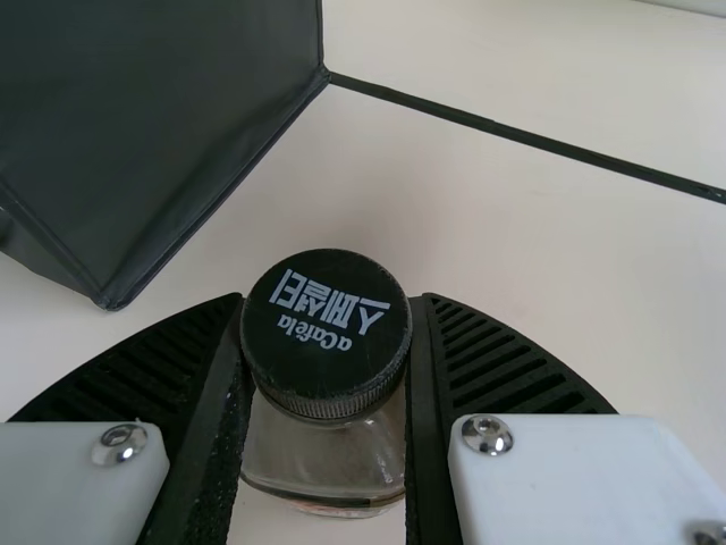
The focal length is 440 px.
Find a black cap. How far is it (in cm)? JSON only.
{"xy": [326, 317], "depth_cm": 10.3}
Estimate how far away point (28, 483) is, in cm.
6.2
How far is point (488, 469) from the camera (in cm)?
6.3
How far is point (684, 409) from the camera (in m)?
0.253
